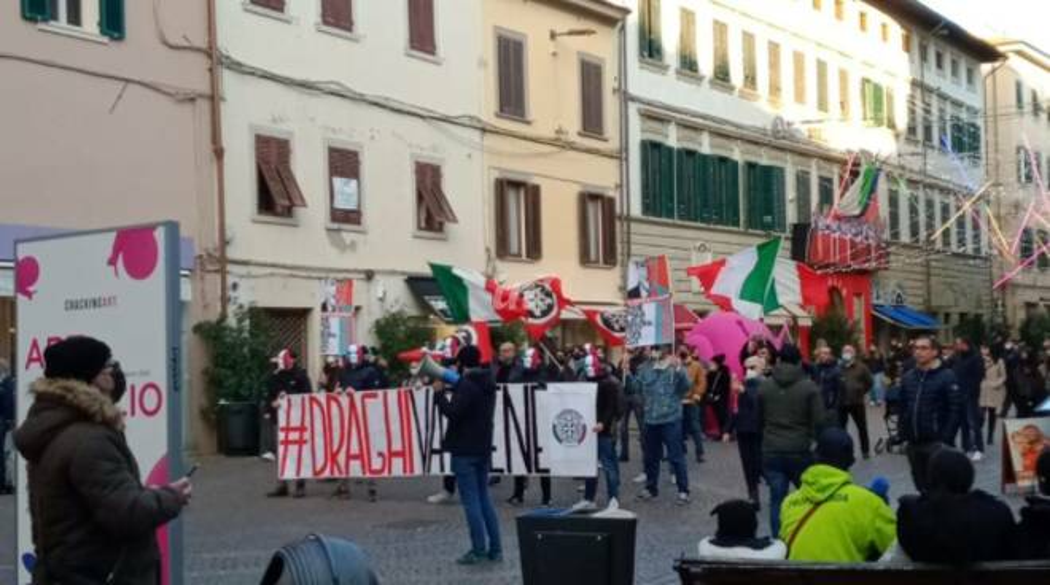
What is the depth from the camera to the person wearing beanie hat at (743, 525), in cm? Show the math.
Edge pixels: (697, 546), (786, 546)
Actual span across the view ≈ 39.5 cm
Apparent span = 786 - 697 = 89 px
Focal length ≈ 1730 px
Distance from the camera = focal length · actual span / apparent span = 1730 · 39.5 / 89 = 767.8 cm
